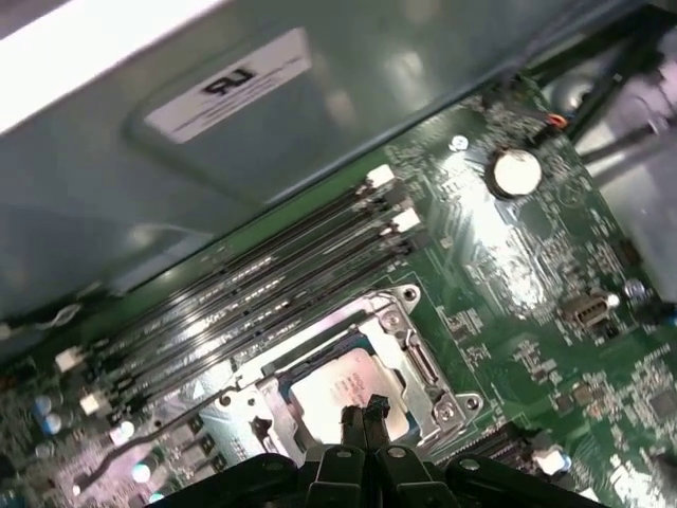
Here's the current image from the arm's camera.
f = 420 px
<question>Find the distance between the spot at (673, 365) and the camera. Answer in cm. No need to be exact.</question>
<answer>19 cm</answer>
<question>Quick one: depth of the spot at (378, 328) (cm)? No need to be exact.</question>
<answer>18 cm</answer>
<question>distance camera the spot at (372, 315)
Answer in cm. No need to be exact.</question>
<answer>18 cm</answer>
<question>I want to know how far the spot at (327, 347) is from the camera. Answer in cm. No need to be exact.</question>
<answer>18 cm</answer>
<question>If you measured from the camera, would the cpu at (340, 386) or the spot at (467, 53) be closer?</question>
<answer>the spot at (467, 53)</answer>
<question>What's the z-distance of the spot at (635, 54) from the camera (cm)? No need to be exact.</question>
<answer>19 cm</answer>
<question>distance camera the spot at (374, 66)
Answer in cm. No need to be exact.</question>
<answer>10 cm</answer>
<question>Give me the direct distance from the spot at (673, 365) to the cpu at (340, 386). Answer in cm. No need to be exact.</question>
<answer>15 cm</answer>
